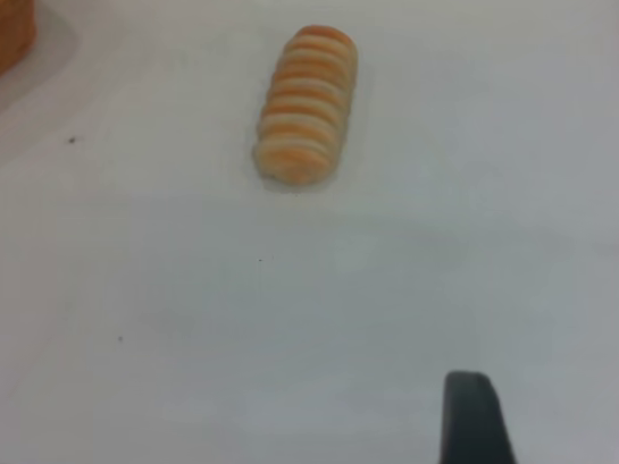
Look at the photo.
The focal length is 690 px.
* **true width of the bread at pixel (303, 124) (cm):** 6.1
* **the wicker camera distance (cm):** 51.5
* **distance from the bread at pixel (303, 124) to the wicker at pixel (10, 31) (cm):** 23.1
